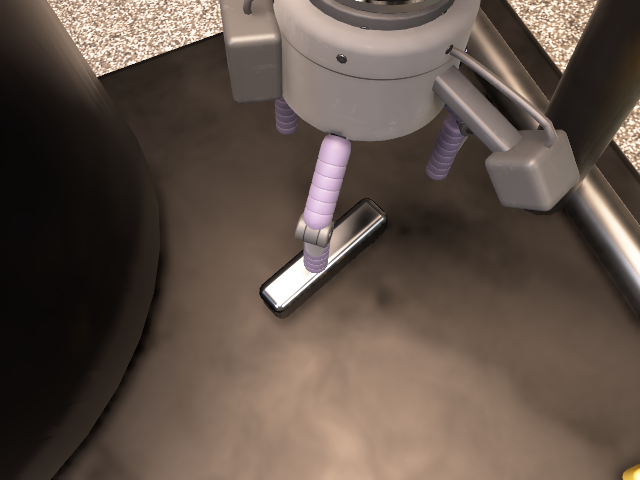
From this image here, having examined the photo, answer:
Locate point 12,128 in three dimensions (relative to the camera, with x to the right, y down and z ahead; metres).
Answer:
(-0.120, -0.044, 0.220)

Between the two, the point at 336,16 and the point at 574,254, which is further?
the point at 574,254

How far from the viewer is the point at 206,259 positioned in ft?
1.297

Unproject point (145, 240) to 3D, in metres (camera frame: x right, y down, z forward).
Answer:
(-0.110, 0.000, 0.354)

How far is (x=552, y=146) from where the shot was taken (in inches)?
8.21

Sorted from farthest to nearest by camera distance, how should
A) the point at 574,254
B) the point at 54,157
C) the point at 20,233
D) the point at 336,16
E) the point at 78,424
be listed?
the point at 574,254, the point at 78,424, the point at 54,157, the point at 20,233, the point at 336,16

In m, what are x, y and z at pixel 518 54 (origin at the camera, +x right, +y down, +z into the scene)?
(0.158, -0.147, 0.447)

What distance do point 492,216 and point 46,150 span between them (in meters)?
0.282

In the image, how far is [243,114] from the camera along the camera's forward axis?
444mm

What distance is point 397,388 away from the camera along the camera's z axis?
0.350 meters

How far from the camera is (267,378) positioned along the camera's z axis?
1.176ft

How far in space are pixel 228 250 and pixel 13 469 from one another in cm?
18.0

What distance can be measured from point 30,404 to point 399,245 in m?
0.239

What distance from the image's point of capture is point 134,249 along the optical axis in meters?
0.336

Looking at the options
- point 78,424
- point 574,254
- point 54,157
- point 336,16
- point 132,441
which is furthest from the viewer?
point 574,254

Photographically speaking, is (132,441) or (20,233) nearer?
(20,233)

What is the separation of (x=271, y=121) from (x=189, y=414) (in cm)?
22.4

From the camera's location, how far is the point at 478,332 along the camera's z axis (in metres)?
0.360

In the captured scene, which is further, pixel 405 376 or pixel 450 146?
pixel 405 376

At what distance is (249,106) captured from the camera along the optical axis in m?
0.446

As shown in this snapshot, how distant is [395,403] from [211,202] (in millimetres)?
192

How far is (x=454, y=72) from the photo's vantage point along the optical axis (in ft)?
0.740

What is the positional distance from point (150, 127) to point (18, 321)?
0.785 ft
